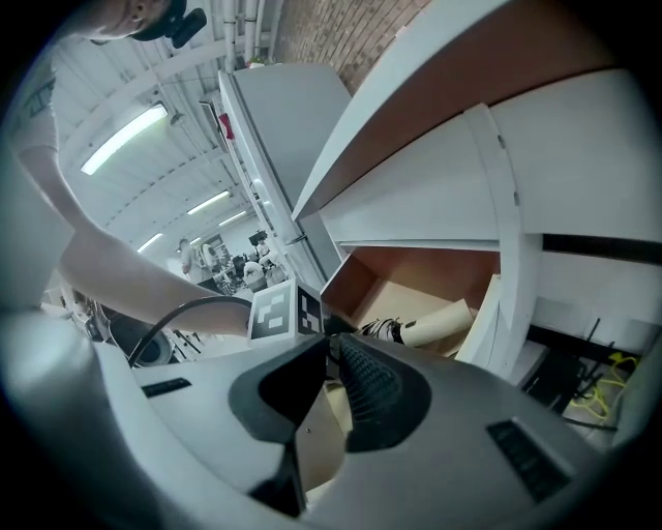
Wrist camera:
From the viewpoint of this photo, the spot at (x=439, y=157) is 8 cm away.
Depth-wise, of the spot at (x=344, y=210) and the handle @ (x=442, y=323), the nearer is the handle @ (x=442, y=323).
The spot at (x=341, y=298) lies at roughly 36 cm from the camera.
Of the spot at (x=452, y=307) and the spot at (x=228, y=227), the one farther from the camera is the spot at (x=228, y=227).
